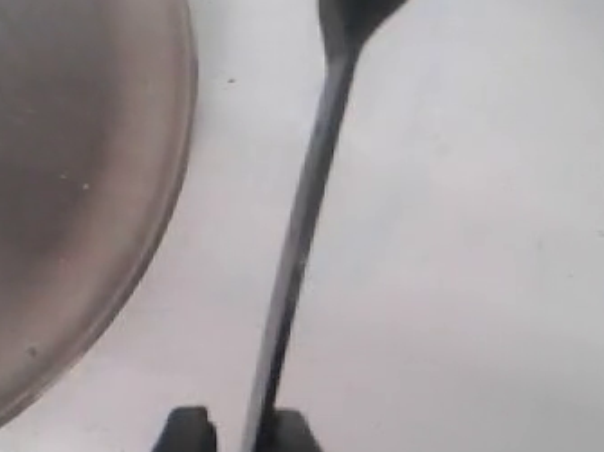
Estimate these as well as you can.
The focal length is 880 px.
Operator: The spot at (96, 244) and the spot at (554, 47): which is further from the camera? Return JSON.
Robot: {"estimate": "spot at (554, 47)"}
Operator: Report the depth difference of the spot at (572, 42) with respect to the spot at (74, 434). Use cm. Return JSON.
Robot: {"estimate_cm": 7.9}
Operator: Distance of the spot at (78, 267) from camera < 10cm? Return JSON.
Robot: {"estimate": false}
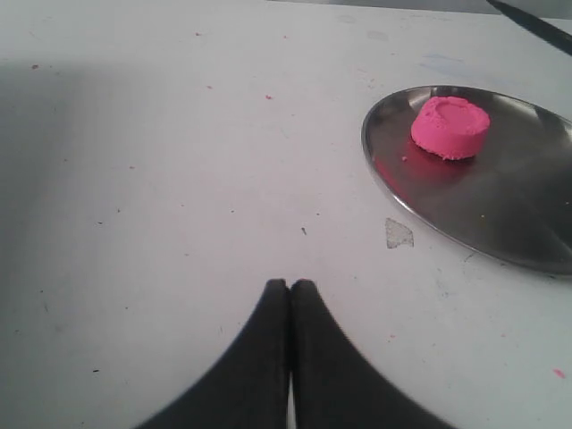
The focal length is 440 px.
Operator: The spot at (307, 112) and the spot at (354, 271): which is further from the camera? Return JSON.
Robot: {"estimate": "spot at (307, 112)"}
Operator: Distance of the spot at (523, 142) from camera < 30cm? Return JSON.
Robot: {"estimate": false}
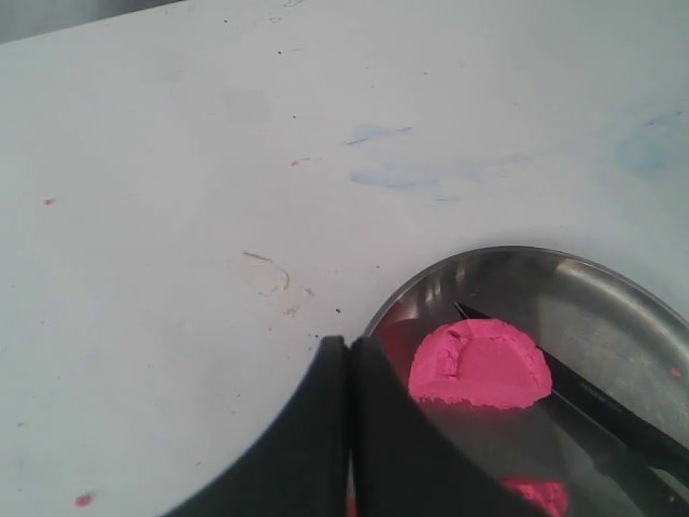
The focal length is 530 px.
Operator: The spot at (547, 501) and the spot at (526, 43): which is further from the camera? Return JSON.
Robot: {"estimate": "spot at (526, 43)"}
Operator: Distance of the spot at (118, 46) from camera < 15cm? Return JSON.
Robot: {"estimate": false}
